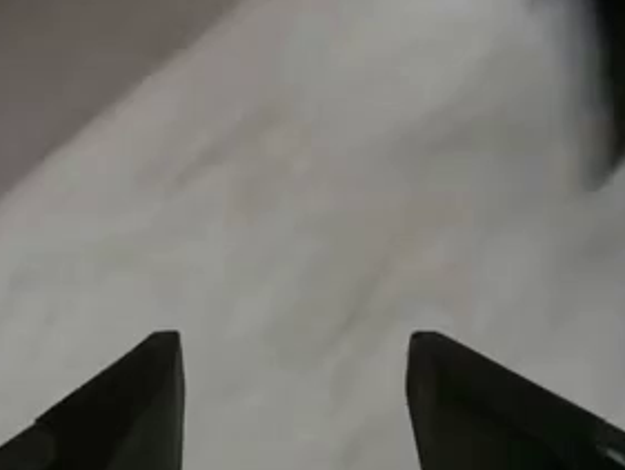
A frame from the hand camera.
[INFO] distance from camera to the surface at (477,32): 40.7 cm
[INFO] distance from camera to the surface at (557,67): 39.7 cm
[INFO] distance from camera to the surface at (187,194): 28.8 cm
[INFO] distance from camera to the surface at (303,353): 25.1 cm
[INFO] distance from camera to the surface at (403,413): 24.4 cm
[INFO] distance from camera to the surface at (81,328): 23.8 cm
